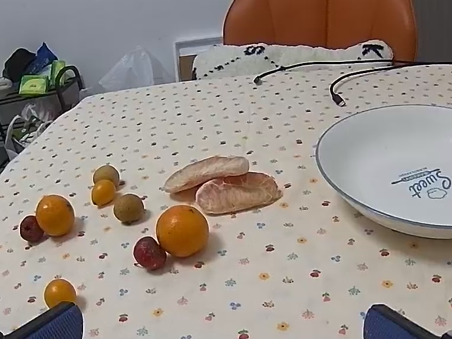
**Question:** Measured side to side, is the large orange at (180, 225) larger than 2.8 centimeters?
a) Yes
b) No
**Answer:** a)

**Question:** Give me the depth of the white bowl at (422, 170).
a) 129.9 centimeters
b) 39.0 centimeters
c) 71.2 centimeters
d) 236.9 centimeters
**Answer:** b)

